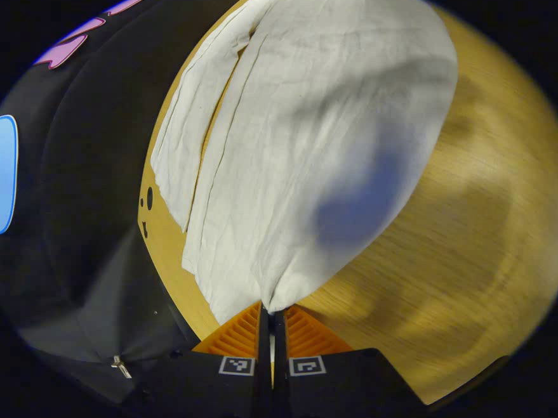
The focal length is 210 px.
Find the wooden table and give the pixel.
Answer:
(477, 247)

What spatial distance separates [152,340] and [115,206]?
47.2 centimetres

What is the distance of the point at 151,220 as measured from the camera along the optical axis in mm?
377

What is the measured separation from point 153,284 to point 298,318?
600 mm

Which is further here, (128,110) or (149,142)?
(149,142)

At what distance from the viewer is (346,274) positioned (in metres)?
0.100

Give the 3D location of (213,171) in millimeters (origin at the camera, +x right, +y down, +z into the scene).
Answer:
(-63, -42, 187)

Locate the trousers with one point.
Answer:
(306, 127)

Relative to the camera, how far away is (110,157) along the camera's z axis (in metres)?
0.341

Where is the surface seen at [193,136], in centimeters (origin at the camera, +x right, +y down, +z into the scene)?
(-10.6, -10.4, 22.4)

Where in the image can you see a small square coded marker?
[237, 365]

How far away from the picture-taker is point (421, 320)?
0.067m

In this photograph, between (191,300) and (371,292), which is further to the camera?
(191,300)

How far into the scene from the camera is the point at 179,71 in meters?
0.351

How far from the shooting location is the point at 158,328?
44.3cm

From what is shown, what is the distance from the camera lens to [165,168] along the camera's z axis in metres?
0.294

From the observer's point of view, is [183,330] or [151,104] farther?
[183,330]

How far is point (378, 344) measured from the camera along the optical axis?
3.11 inches

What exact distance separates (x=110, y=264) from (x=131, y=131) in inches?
16.57

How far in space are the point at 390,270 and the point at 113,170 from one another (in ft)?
1.831
